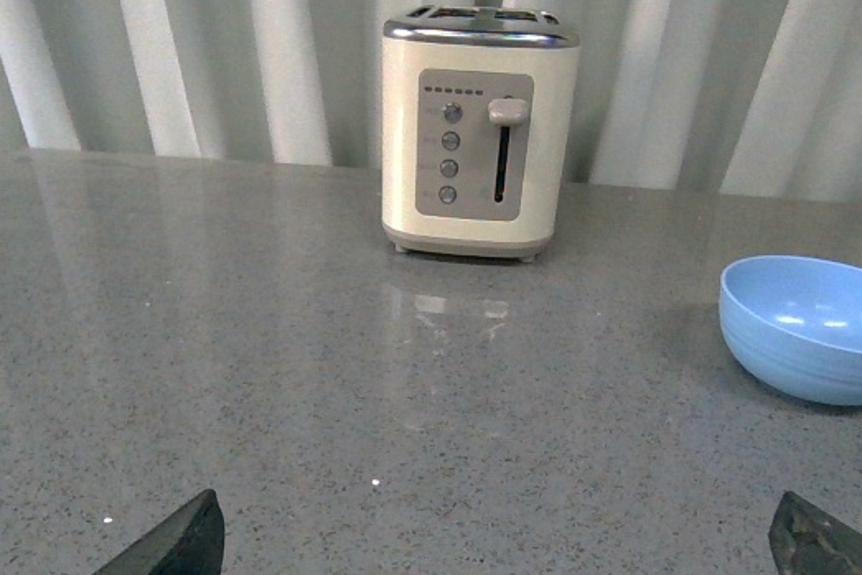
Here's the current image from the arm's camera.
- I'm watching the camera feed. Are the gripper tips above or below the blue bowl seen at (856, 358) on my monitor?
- below
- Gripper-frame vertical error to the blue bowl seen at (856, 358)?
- down: 95mm
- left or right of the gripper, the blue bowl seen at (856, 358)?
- right
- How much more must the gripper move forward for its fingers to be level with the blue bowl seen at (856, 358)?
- roughly 226mm
